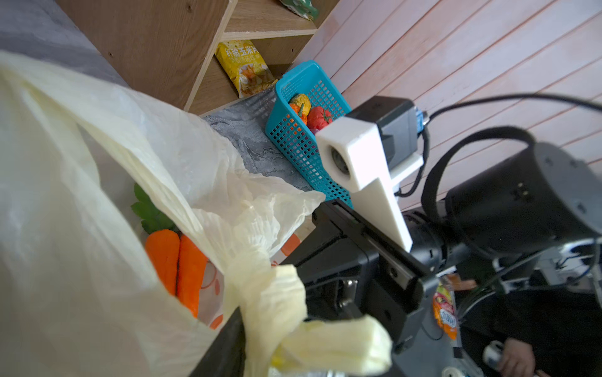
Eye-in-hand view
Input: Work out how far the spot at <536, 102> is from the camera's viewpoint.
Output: 481 millimeters
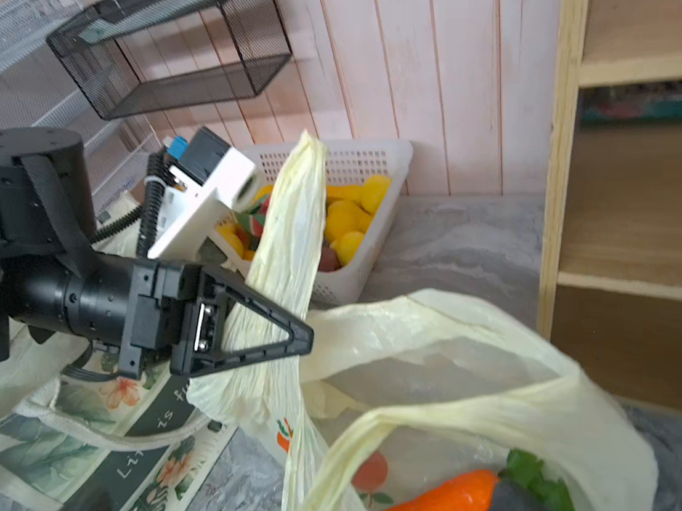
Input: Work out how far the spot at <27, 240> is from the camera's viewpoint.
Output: 230 millimeters
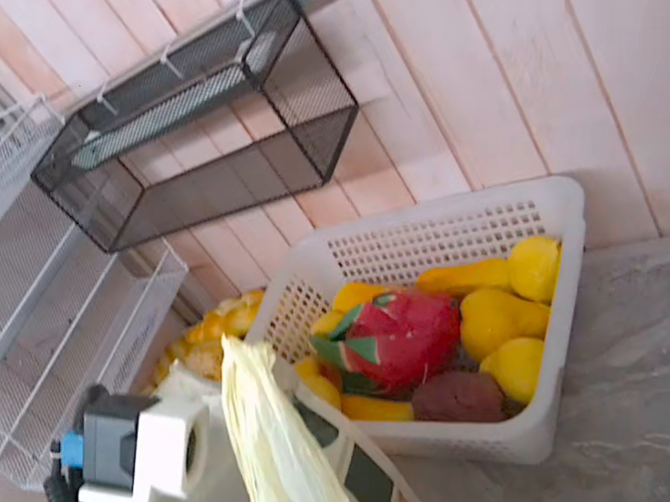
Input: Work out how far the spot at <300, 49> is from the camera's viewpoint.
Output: 689 millimeters
